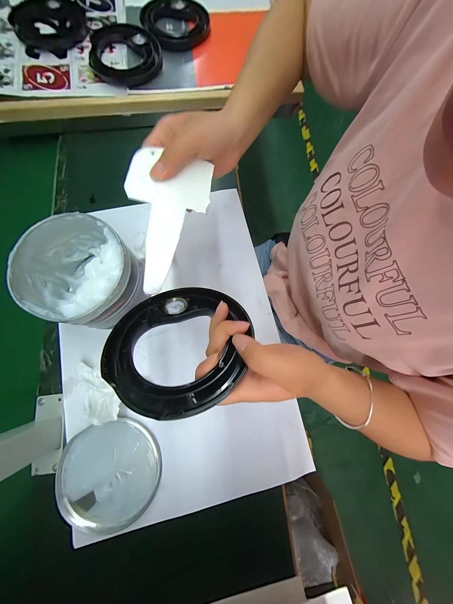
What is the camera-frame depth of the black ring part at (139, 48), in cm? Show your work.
Edge pixels: (88, 56), (162, 56)
Physical size across the line of sight ~ 13.7 cm
Apparent size = 162 - 88 = 74 px
Focal length ~ 200 px
Distance = focal length * physical size / apparent size = 200 * 13.7 / 74 = 37.0 cm
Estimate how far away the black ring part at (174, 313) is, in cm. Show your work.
Edge pixels: (100, 366), (247, 366)
Physical size across the line of sight ~ 13.6 cm
Apparent size = 247 - 100 = 147 px
Distance = focal length * physical size / apparent size = 200 * 13.6 / 147 = 18.5 cm
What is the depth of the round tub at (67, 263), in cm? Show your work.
Edge pixels: (6, 268), (144, 268)
Physical size across the line of sight ~ 18.4 cm
Apparent size = 144 - 6 = 138 px
Distance = focal length * physical size / apparent size = 200 * 18.4 / 138 = 26.7 cm
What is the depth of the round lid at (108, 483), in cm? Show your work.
Edge pixels: (109, 421), (109, 535)
Physical size across the line of sight ~ 15.2 cm
Apparent size = 535 - 421 = 114 px
Distance = focal length * physical size / apparent size = 200 * 15.2 / 114 = 26.7 cm
